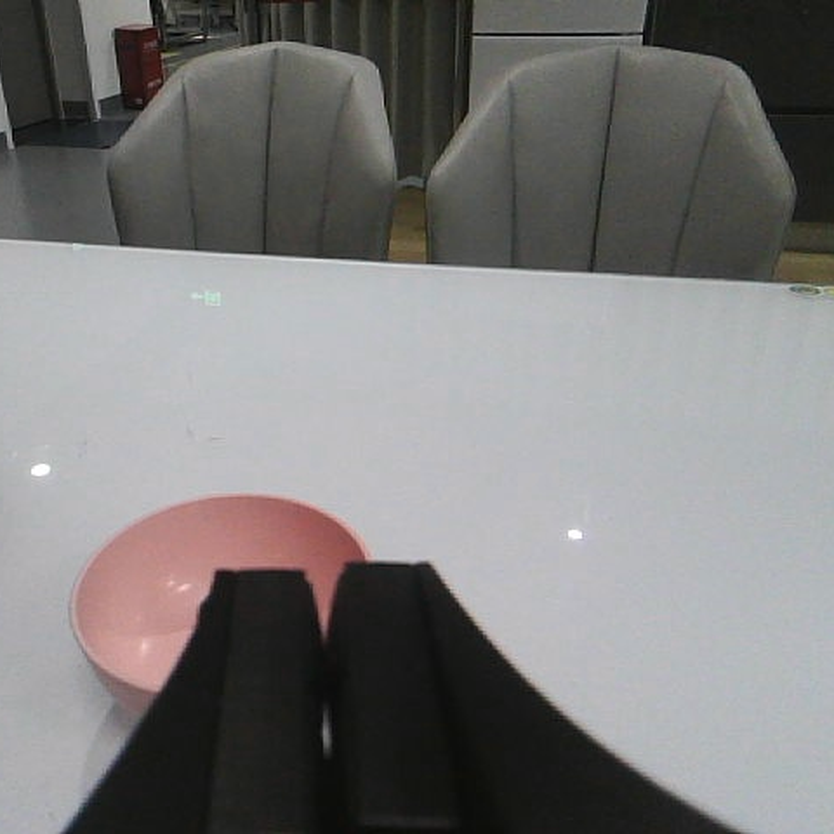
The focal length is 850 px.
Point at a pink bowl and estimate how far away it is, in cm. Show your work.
Location: (141, 591)
Opposite edges: (81, 642), (340, 521)
Span in the image = sqrt((340 - 81)^2 + (642 - 521)^2) = 286 px
Physical span: about 13.0 cm
Depth = focal length * physical span / span in the image = 850 * 13.0 / 286 = 38.6 cm
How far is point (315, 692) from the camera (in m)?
0.086
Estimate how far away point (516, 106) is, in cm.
124.7
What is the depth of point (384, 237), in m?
1.297
